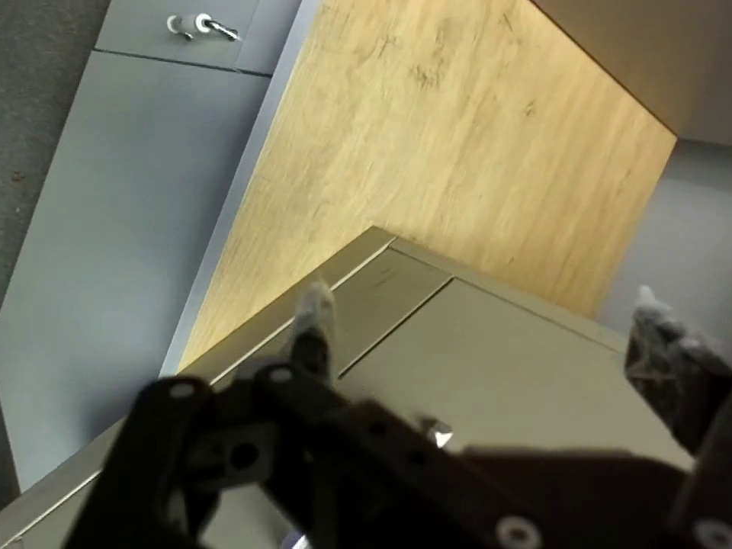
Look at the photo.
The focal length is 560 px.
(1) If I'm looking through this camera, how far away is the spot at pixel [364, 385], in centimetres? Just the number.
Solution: 42.8
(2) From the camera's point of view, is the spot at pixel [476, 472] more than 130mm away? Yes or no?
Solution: no
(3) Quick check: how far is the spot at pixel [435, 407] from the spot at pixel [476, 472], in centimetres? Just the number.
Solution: 31.5
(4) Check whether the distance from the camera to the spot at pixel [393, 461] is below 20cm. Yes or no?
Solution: yes
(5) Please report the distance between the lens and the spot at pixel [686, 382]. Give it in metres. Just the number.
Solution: 0.132
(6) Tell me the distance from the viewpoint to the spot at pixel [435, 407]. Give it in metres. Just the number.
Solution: 0.387
